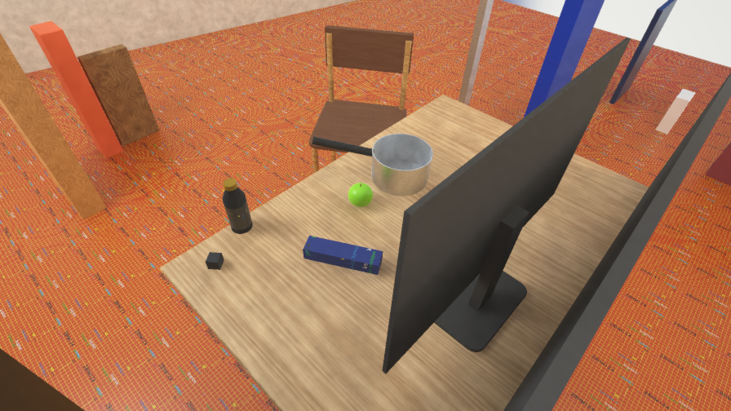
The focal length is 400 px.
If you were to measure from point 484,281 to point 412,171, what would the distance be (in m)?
0.377

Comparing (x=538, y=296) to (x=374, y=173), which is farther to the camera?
(x=374, y=173)

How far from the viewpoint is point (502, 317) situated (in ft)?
2.818

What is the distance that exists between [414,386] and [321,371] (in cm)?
18.0

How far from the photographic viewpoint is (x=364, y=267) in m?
0.932

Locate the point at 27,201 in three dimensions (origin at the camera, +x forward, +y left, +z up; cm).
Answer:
(221.1, 186.0, 2.5)

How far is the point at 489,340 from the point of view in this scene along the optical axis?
0.823 meters

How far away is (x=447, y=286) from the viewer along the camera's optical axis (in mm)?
656

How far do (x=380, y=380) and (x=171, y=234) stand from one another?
167.0 cm

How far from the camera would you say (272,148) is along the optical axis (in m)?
2.607

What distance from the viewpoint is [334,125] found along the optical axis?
6.552 feet

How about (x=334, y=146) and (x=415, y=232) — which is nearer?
(x=415, y=232)

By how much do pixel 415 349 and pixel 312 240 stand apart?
13.53 inches

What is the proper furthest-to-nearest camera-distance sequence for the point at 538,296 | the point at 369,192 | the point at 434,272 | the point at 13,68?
the point at 13,68, the point at 369,192, the point at 538,296, the point at 434,272

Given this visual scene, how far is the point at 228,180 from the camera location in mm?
933

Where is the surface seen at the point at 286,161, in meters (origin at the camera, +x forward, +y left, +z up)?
(2.512, 0.492, 0.273)

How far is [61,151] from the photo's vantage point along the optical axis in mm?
1881

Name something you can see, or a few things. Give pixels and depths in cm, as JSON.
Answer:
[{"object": "pot", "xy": [394, 156], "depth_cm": 123.5}, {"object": "box", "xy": [343, 254], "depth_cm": 93.3}, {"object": "monitor", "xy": [486, 221], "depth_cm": 62.3}, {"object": "bottle", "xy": [237, 207], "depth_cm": 95.2}]
